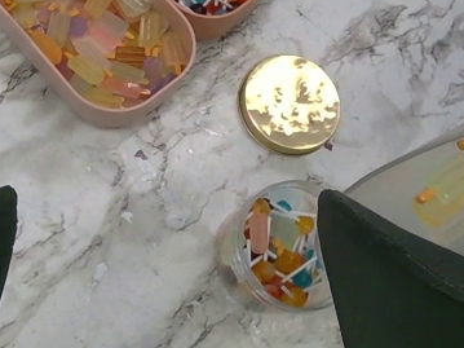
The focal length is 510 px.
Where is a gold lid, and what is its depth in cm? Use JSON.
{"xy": [290, 101], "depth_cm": 40.4}
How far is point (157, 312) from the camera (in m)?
0.344
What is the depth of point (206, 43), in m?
0.418
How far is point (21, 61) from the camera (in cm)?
38.0
